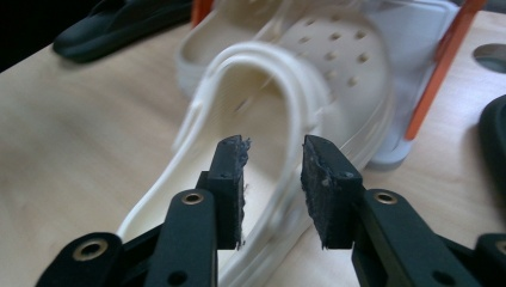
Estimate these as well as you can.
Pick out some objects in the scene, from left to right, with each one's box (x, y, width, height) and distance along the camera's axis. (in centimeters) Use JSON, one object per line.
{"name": "black sandal", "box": [53, 0, 139, 62], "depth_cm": 34.4}
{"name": "black sandal", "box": [479, 94, 27, 102], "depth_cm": 19.5}

